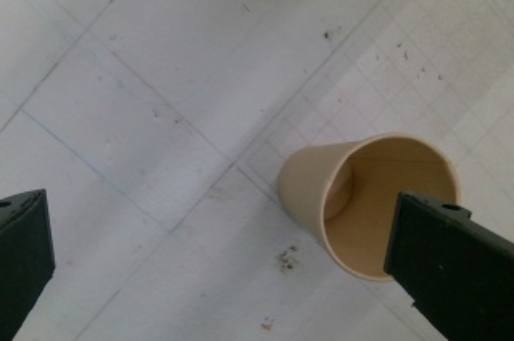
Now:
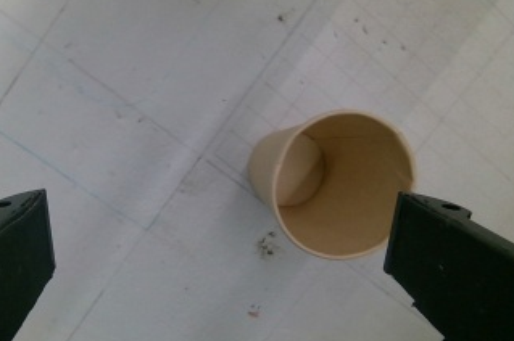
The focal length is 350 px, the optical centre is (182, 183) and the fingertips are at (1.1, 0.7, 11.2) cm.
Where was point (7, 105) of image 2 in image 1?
[43, 91]
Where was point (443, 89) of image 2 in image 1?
[474, 122]
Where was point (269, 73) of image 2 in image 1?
[309, 88]
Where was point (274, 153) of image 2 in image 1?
[323, 168]
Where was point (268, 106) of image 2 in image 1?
[304, 121]
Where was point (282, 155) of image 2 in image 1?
[335, 170]
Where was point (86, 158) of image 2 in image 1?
[117, 154]
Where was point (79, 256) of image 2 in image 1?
[99, 253]
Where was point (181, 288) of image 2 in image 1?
[197, 295]
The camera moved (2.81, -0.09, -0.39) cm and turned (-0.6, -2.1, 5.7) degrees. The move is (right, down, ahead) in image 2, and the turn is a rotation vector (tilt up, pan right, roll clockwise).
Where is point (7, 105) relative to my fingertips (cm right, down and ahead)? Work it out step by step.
In image 1: (43, 91)
Lens distortion: small
Without the rotation = (43, 91) rotated by (0.6, 2.1, -5.7) degrees = (49, 102)
Disparity in x = 49 − 7 = 42 px
Pixels from centre = 49 − 182 = -133 px
Depth = (focal length × move right − pixels from centre × move ahead) / disparity = (350 × 2.81 − (-133) × (-0.39)) / 42 = (983.5 − 51.87) / 42 = 931.63 / 42 = 22.2 cm
Right of the camera = (x − centre x) × depth / focal length = (7 − 182) × 22.2 / 350 = -11.1 cm
Down from the camera = (y − centre y) × depth / focal length = (105 − 183) × 22.2 / 350 = -4.9 cm
Offset = (right, down, depth) − fingertips = (-11.1, -4.9, 22.2) − (1.1, 0.7, 11.2) = (-12.2, -5.6, 11.0) cm
Between the fingers? no
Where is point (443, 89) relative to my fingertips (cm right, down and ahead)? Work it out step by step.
In image 1: (474, 122)
Lens distortion: small
Without the rotation = (474, 122) rotated by (0.6, 2.1, -5.7) degrees = (489, 86)
Disparity in x = 489 − 443 = 46 px
Pixels from centre = 489 − 182 = 307 px
Depth = (focal length × move right − pixels from centre × move ahead) / disparity = (350 × 2.81 − 307 × (-0.39)) / 46 = (983.5 − (-119.73)) / 46 = 1103.23 / 46 = 24.0 cm
Right of the camera ≈ 18.2 cm
Down from the camera ≈ -6.6 cm
Offset = (right, down, depth) − fingertips = (18.2, -6.6, 24.0) − (1.1, 0.7, 11.2) = (17.1, -7.3, 12.8) cm
Between the fingers? no
